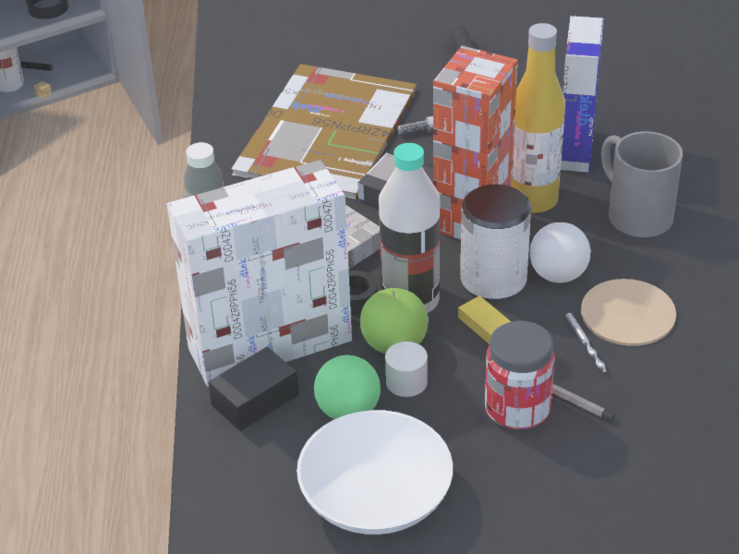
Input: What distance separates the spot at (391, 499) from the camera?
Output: Roughly 1.44 m from the viewpoint.
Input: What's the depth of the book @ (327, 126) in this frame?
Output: It's about 1.88 m away.
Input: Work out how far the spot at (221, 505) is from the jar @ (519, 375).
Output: My estimate is 0.31 m.
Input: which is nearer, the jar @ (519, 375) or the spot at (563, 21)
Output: The nearer one is the jar @ (519, 375).
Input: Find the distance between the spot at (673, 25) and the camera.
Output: About 2.05 m from the camera.
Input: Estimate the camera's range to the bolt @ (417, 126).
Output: About 1.87 m from the camera.
